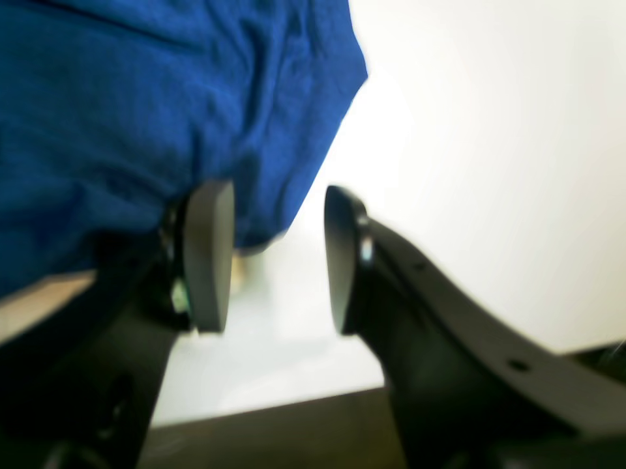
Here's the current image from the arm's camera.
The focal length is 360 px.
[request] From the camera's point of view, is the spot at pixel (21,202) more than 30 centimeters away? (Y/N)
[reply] N
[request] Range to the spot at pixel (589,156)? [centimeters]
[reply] 30.4
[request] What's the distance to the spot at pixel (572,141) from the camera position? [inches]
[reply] 11.5
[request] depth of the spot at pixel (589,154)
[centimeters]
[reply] 30.3
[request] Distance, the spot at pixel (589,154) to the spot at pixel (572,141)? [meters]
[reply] 0.025
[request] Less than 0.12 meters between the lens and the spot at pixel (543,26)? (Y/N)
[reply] N
